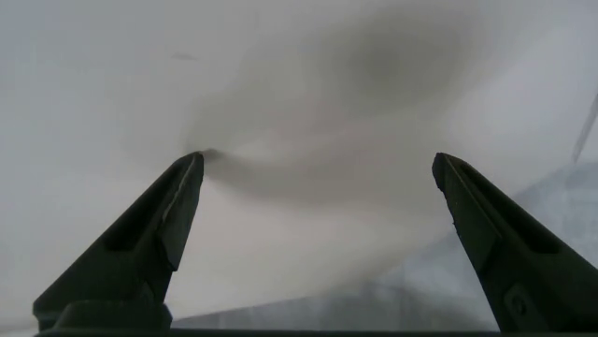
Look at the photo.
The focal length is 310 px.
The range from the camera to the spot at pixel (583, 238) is 48 cm.
